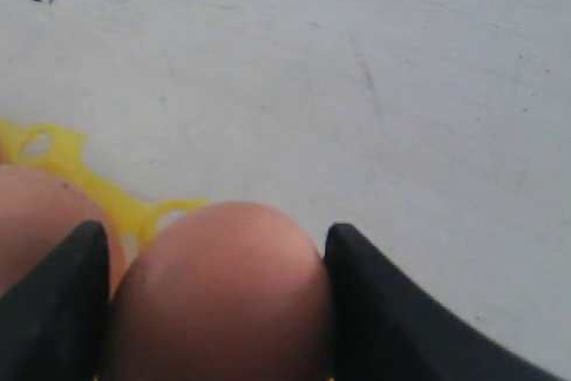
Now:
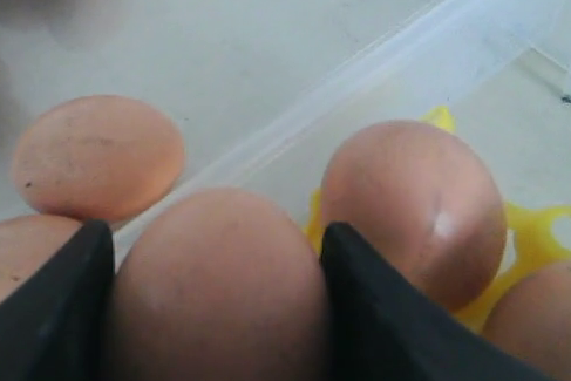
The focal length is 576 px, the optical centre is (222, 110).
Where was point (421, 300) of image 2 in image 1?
on the gripper
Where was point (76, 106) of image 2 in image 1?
out of view
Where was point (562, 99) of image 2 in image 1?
out of view
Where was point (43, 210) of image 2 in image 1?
out of view
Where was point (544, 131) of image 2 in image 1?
[16, 27]
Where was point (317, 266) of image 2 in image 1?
on the gripper
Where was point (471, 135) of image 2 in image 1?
out of view
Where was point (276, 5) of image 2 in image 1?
out of view
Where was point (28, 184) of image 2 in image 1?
out of view
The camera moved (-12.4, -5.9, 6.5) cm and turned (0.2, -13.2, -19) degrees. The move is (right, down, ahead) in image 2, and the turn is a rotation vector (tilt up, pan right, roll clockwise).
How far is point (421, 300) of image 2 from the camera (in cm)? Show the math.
In image 1: it moves with the camera, so can't triangulate
Depth by eye ≈ 8.8 cm
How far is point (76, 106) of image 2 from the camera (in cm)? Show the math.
In image 1: out of view, so can't triangulate
Depth by eye ≈ 18.9 cm
